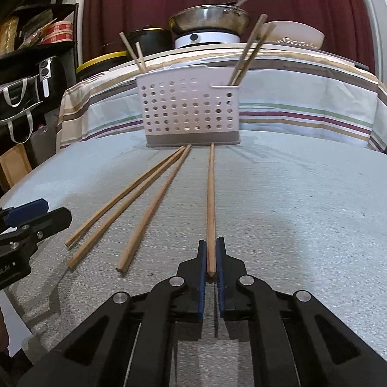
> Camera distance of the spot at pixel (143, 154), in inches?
12.5 in
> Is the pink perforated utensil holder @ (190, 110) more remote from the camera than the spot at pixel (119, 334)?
yes
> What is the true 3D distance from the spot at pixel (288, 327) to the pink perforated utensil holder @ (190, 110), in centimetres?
31.6 cm
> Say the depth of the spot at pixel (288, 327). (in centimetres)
5.1 cm
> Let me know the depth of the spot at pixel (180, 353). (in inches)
2.8 in
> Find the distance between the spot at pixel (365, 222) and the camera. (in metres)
0.121 m
